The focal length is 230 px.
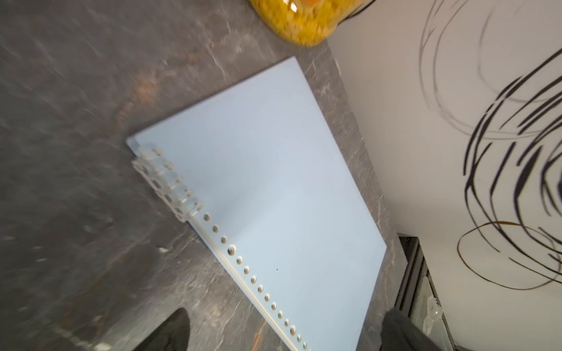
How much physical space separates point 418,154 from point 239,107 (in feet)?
1.003

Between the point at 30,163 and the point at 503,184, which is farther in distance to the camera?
the point at 503,184

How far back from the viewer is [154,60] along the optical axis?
15.5cm

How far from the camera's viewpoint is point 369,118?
38.0cm

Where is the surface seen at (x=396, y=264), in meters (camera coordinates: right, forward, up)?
(0.182, 0.346, -0.132)

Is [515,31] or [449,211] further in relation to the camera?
[449,211]

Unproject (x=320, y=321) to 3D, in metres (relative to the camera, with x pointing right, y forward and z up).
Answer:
(0.038, 0.208, -0.130)

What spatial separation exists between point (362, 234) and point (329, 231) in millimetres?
70

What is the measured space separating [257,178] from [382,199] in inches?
9.59

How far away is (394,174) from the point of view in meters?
0.394

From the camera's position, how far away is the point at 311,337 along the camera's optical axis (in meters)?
0.197

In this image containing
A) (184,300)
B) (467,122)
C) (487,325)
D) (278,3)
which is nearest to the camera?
(184,300)

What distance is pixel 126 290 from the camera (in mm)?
121

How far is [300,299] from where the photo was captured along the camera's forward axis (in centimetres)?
19.7

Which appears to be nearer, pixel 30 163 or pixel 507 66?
pixel 30 163

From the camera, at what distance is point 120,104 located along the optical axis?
0.137 meters

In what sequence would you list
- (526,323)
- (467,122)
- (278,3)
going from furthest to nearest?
(526,323)
(467,122)
(278,3)

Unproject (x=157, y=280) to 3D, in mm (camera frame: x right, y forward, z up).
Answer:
(-71, 131, -57)

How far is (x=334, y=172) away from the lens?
26.8 cm

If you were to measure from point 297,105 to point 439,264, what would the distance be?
40.0 centimetres

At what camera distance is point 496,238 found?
1.115 feet

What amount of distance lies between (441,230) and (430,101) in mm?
211
